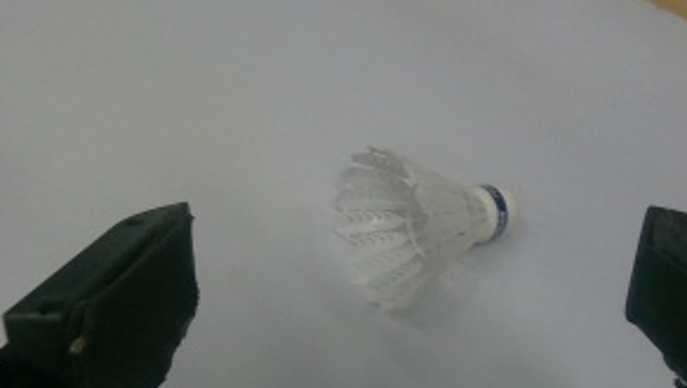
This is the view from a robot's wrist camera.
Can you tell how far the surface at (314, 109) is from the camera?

27.7 cm

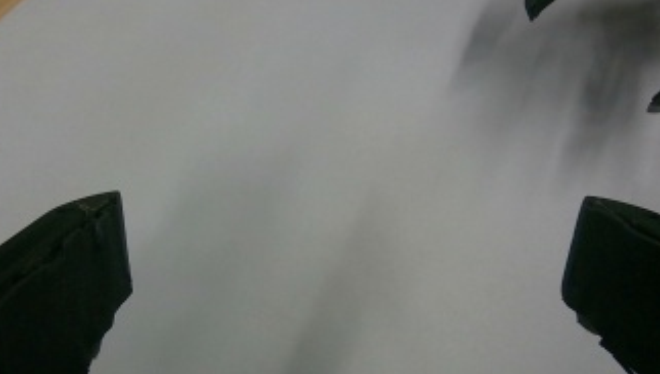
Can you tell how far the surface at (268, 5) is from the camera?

32.8 cm

